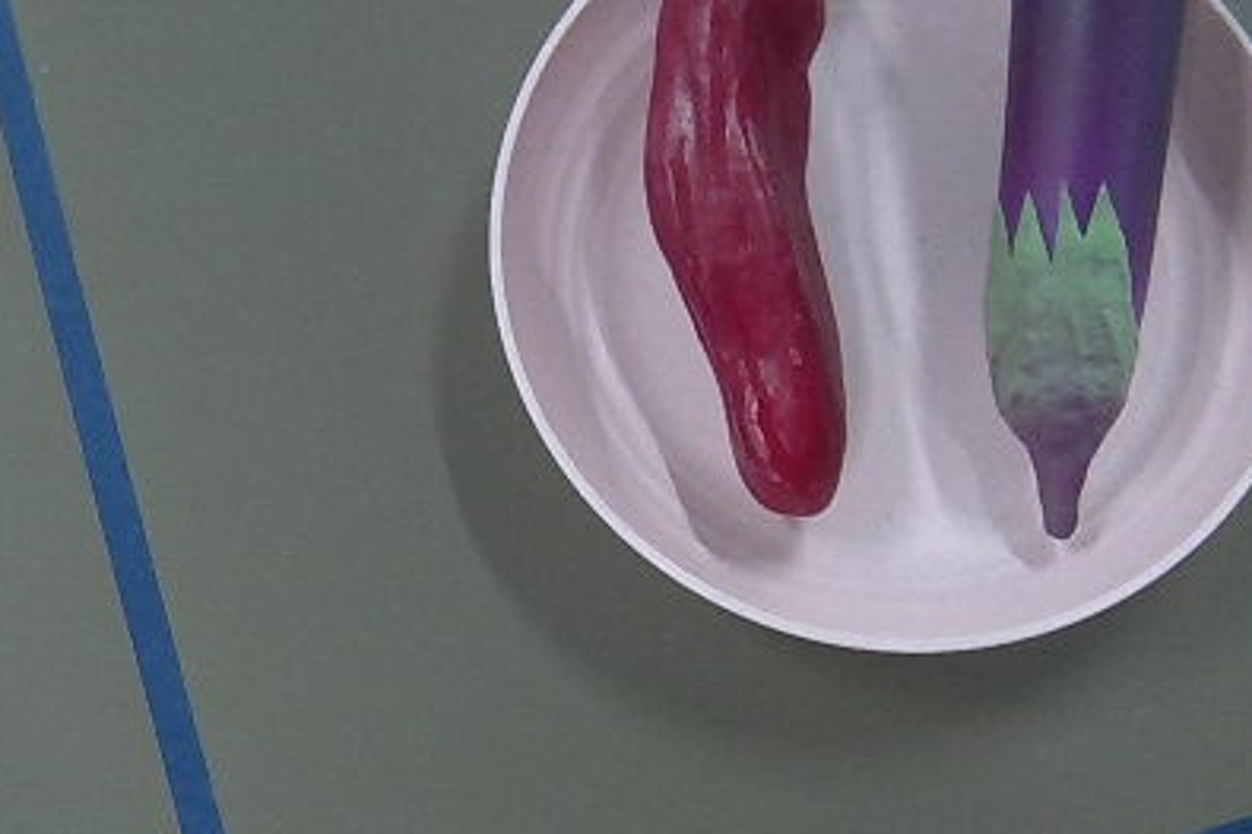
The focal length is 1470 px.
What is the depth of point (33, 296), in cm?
38.2
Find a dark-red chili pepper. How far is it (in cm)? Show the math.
Position in the image: (746, 4)
Opposite edges: (648, 188), (803, 179)
Apparent size = sqrt((803 - 648)**2 + (188 - 179)**2) = 155 px
True size ~ 3.6 cm
Depth = focal length * true size / apparent size = 1470 * 3.6 / 155 = 34.1 cm
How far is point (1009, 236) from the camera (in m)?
0.341
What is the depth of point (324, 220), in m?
0.384
